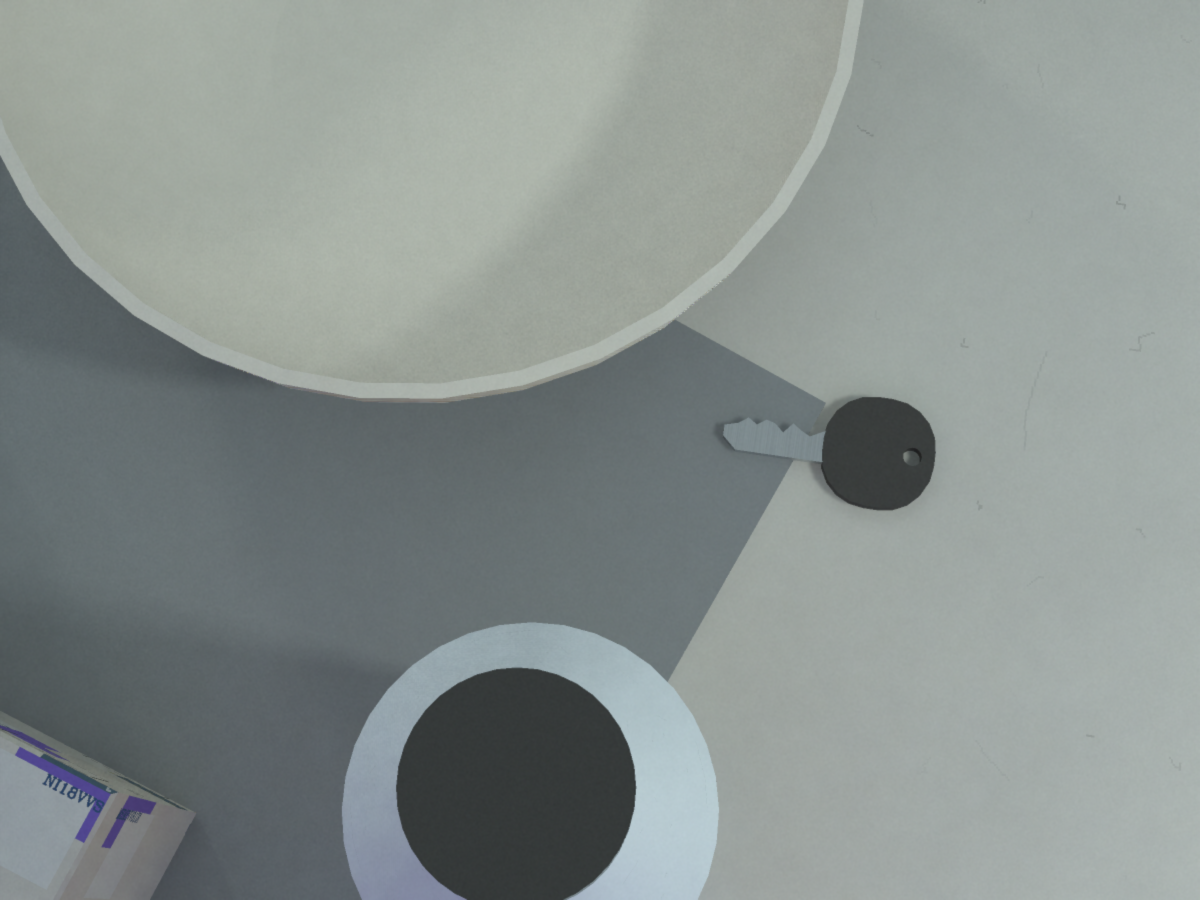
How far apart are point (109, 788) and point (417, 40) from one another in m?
0.190

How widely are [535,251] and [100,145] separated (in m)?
0.095

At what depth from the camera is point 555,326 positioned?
1.448ft

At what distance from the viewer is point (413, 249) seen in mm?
463

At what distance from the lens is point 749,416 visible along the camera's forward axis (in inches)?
18.10

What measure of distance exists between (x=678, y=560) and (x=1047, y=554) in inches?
3.13

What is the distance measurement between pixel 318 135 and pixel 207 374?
0.193 ft

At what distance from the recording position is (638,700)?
305mm

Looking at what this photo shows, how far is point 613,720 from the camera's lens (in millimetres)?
265

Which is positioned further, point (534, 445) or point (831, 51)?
point (534, 445)

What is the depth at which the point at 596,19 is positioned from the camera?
0.475 meters

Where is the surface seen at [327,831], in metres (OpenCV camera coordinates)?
(-0.057, 0.080, 0.440)

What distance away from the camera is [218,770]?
0.443m

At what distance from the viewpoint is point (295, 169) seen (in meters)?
0.467

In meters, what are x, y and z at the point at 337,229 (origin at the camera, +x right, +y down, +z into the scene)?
(-0.058, -0.048, 0.464)

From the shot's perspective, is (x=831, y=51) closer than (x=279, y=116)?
Yes
